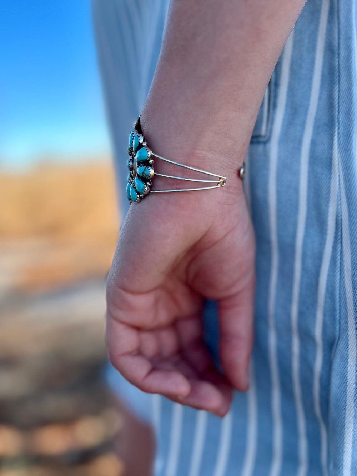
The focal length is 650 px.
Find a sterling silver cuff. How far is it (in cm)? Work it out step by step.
Location: (148, 171)
Edge pixels: (127, 162), (242, 178)
Apparent span = √((242 − 127)² + (178 − 162)²) = 116 px
Actual span ≈ 5.8 cm
Depth = focal length × actual span / apparent span = 650 × 5.8 / 116 = 32.5 cm
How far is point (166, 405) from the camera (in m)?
0.41
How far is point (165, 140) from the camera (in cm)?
31.8
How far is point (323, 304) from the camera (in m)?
0.33
